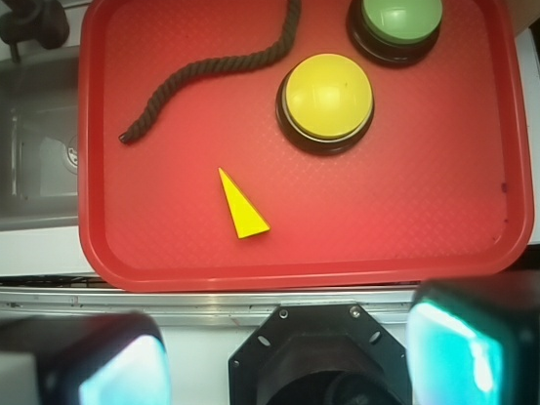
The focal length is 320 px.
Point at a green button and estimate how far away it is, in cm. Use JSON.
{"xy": [402, 13], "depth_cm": 28.2}
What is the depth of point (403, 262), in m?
0.303
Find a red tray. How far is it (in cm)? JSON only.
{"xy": [404, 230], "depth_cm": 30.8}
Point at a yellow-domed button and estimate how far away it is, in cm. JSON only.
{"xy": [327, 100], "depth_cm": 27.7}
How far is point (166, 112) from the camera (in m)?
0.309
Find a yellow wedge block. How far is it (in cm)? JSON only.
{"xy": [242, 208], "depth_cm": 29.6}
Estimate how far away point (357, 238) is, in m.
0.306
